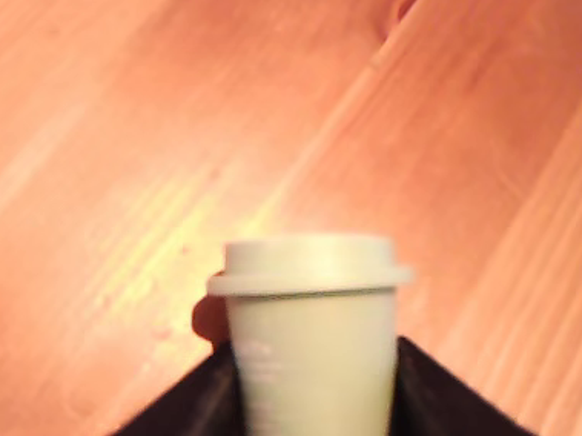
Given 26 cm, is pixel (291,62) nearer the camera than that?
yes
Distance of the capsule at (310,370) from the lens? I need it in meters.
0.109 m
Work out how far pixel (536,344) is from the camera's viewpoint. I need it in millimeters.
150 mm
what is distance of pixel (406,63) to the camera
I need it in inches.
6.5 in
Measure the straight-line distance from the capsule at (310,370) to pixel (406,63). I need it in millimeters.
86 mm
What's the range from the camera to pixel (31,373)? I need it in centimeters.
13.1 cm
